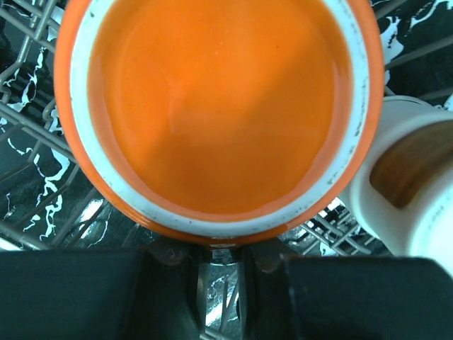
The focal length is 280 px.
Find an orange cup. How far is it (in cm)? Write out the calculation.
Location: (219, 118)
Edge pixels: (62, 123), (376, 123)
Apparent size = 376 − 62 = 314 px
True size ≈ 8.6 cm
Distance from the camera = focal length × true size / apparent size = 280 × 8.6 / 314 = 7.7 cm
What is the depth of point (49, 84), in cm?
18.0
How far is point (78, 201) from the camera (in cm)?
22.0
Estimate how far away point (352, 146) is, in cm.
7.7
